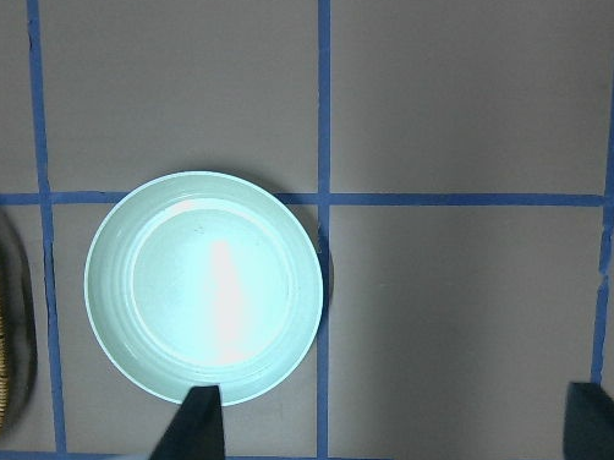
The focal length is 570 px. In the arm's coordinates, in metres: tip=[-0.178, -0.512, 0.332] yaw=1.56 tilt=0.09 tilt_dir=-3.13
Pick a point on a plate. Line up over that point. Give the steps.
Plate: at (203, 278)
Going straight down, the gripper lands at: (374, 265)
Offset right in the picture ≈ -0.147 m
Offset up in the picture ≈ -0.010 m
Picture right, in the arm's axes = (cos(yaw), sin(yaw)) = (cos(1.56), sin(1.56)) = (0.011, 1.000)
Picture up, in the arm's axes = (-sin(yaw), cos(yaw)) = (-1.000, 0.011)
Move = offset right × picture right + offset up × picture up = -0.147 × (0.011, 1.000) + (-0.010) × (-1.000, 0.011) = (0.008, -0.147) m
New position = tip + move = (-0.178, -0.512) + (0.008, -0.147) = (-0.170, -0.659) m
Length of the move = √(0.008² + (-0.147)²) = 0.147 m
Lined up before the move (within 0.02 m)? 0.147 ≥ 0.02, so no
